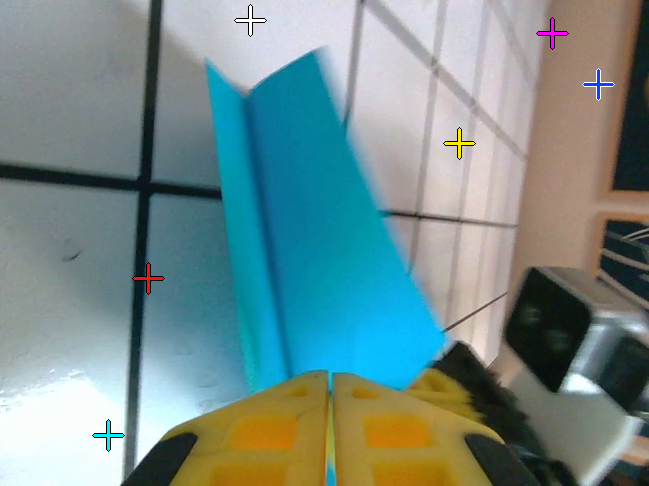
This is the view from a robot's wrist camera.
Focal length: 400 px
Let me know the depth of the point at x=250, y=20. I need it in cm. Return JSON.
{"estimate_cm": 13.3}

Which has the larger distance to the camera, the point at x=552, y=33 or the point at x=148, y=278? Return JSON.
{"estimate": "point at x=552, y=33"}

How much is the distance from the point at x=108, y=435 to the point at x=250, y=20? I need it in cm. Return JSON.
{"estimate_cm": 13.6}

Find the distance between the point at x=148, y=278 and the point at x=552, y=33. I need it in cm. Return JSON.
{"estimate_cm": 72.9}

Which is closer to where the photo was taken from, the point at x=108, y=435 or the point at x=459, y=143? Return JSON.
{"estimate": "point at x=108, y=435"}

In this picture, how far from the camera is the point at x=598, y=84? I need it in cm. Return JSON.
{"estimate_cm": 59.0}

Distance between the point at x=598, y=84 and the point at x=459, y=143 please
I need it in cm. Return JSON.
{"estimate_cm": 42.5}

